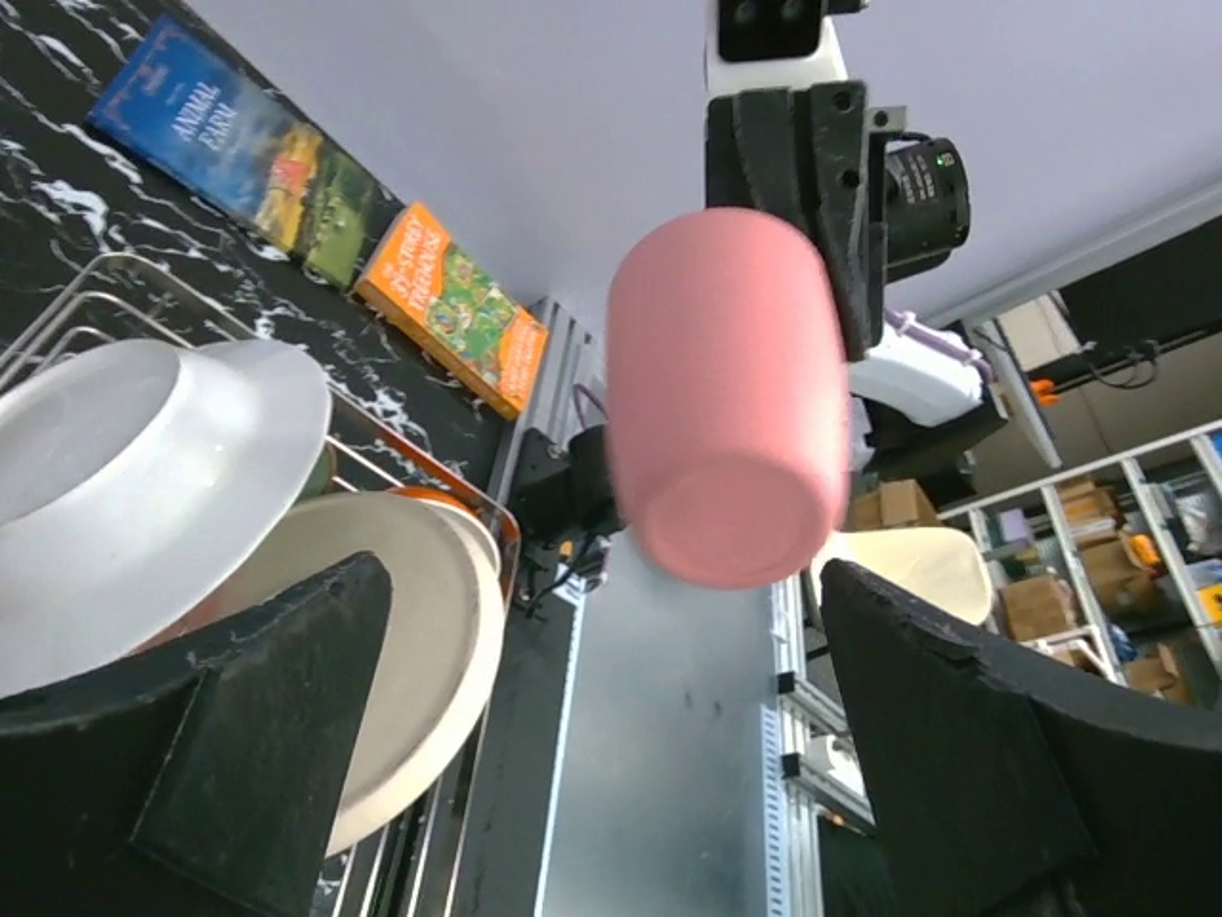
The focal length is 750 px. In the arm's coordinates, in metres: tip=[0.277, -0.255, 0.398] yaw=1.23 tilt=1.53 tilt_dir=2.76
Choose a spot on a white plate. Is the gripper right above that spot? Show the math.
White plate: at (155, 457)
Where the gripper would land: (8, 821)
Gap right in the picture ≈ -0.044 m, ignoring height (the point only appears right of the landing spot because of the viewpoint)
Gap up in the picture ≈ 0.101 m
Picture right, in the arm's axes = (cos(yaw), sin(yaw)) = (cos(1.23), sin(1.23)) = (0.334, 0.942)
Picture up, in the arm's axes = (-sin(yaw), cos(yaw)) = (-0.942, 0.334)
Move = gap right · picture right + gap up · picture up = -0.044 · (0.334, 0.942) + 0.101 · (-0.942, 0.334) = (-0.110, -0.008) m
New position = tip + move = (0.277, -0.255) + (-0.110, -0.008) = (0.167, -0.263) m
Length of the move = √((-0.110)² + (-0.008)²) = 0.110 m
Lined up (within 0.02 m)? 0.110 ≥ 0.02, so no
